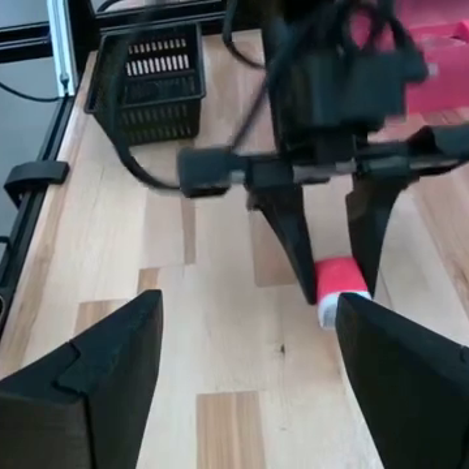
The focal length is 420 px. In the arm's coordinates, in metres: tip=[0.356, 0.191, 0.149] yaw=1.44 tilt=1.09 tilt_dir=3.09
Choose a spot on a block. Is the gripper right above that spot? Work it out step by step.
Block: at (338, 279)
Where the gripper would land: (270, 464)
Offset right in the picture ~ 0.047 m
Offset up in the picture ~ 0.083 m
Picture right, in the arm's axes = (cos(yaw), sin(yaw)) = (cos(1.44), sin(1.44)) = (0.130, 0.991)
Picture up, in the arm's axes = (-sin(yaw), cos(yaw)) = (-0.991, 0.130)
Move = offset right * picture right + offset up * picture up = 0.047 * (0.130, 0.991) + 0.083 * (-0.991, 0.130) = (-0.076, 0.057) m
New position = tip + move = (0.356, 0.191) + (-0.076, 0.057) = (0.280, 0.248) m
Distance to move = sqrt((-0.076)**2 + 0.057**2) = 0.095 m
Lined up (within 0.02 m)? 0.095 >= 0.02, so no
